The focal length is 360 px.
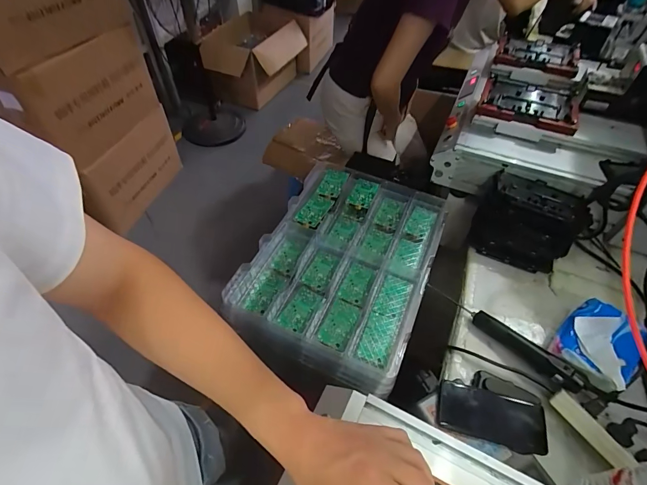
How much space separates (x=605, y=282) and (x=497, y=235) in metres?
0.253

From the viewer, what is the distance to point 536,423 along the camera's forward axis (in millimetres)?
559

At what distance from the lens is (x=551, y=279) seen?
0.761 meters

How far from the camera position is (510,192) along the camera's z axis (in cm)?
72.8

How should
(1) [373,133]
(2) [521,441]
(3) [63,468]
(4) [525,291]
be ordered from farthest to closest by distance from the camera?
(1) [373,133], (4) [525,291], (2) [521,441], (3) [63,468]

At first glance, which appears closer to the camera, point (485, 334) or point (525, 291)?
point (485, 334)

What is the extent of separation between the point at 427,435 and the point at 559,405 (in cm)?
27.7

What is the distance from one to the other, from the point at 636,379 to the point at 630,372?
13 mm

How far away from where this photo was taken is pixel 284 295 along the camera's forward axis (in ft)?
2.334

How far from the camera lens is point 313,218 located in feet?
2.694

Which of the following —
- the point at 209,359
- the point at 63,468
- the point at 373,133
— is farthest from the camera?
the point at 373,133

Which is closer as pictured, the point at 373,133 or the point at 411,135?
the point at 373,133

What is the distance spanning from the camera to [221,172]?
8.679 feet

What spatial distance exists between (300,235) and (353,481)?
0.563 m

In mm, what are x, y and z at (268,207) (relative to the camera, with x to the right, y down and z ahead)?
(-407, -262, 2633)

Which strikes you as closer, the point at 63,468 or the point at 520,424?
the point at 63,468

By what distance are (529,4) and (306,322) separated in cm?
146.4

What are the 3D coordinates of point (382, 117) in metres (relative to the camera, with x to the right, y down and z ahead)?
(0.187, -0.394, 1.120)

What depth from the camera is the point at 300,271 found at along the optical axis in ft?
2.500

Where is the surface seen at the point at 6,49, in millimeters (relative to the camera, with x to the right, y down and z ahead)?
(-1117, -682, 1253)

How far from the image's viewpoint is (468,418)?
0.574m

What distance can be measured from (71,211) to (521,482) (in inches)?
21.78

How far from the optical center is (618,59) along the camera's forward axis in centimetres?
84.2
